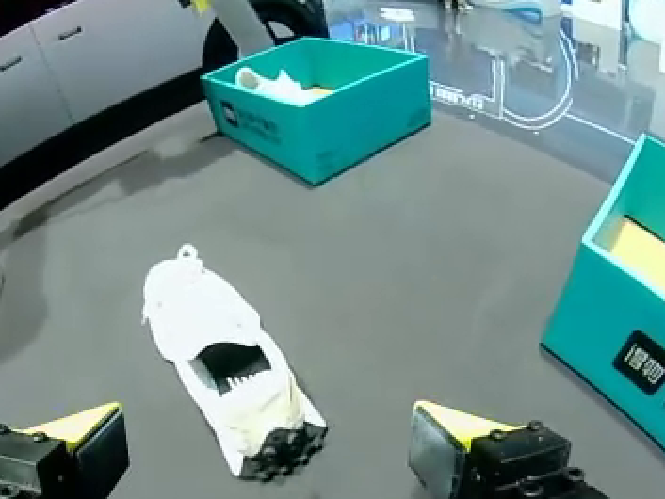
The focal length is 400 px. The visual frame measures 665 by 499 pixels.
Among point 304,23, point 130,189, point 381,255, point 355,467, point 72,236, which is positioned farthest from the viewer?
point 304,23

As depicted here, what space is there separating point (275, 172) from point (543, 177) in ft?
1.501

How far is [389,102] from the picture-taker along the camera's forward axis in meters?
0.645

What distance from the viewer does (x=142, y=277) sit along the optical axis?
525 millimetres

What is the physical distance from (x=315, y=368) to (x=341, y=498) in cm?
13.9

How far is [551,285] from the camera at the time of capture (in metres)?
0.429

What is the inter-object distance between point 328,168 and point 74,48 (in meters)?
2.255

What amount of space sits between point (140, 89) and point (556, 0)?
5.505m

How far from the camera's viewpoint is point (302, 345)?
414 millimetres

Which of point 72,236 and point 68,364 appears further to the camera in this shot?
point 72,236

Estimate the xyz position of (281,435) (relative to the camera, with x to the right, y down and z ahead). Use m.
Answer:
(-0.034, 0.135, 0.266)

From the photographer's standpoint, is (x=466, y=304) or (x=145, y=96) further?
(x=145, y=96)

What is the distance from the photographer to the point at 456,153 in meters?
0.659

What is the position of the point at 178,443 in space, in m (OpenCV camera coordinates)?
(-0.146, 0.191, 0.336)

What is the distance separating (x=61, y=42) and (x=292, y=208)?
7.491 ft

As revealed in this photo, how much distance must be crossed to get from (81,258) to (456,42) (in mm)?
4401

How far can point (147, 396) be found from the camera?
37.8 centimetres

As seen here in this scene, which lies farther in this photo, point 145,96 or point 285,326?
point 145,96

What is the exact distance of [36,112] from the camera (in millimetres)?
1863

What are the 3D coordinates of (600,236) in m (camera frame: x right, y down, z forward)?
(0.253, -0.015, 0.314)

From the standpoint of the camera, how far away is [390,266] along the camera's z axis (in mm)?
484

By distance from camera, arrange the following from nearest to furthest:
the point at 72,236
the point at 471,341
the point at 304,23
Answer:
the point at 471,341 < the point at 72,236 < the point at 304,23

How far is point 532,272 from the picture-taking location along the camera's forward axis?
17.59 inches
